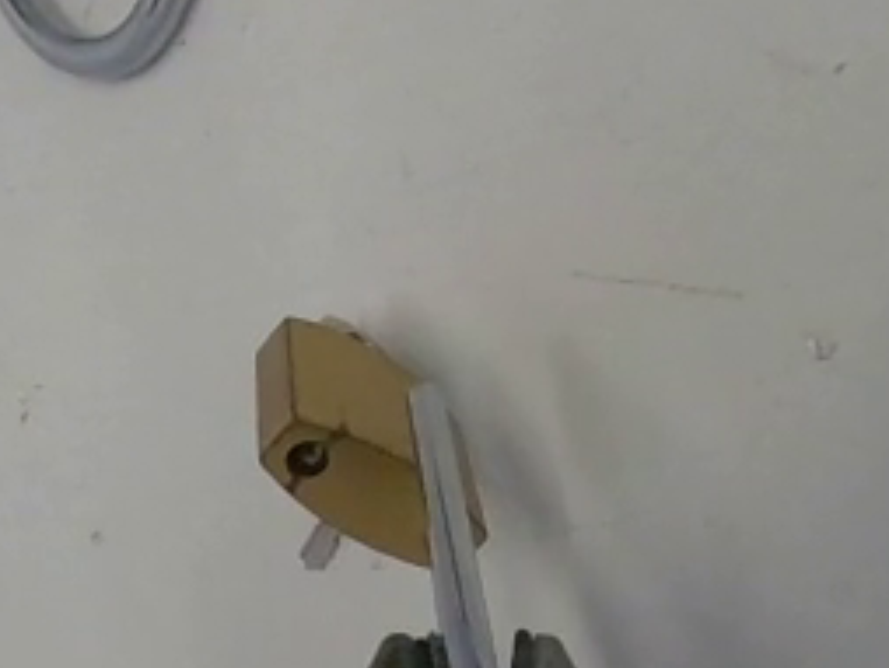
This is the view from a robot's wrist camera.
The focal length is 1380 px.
### Work out how far the small brass padlock at column 334, row 389 is from the hook at column 138, row 40.
a. 7.7 centimeters
b. 31.4 centimeters
c. 63.4 centimeters
d. 15.5 centimeters
a.

### How wide is the small brass padlock, for grasping purposes, in cm?
1.9 centimeters

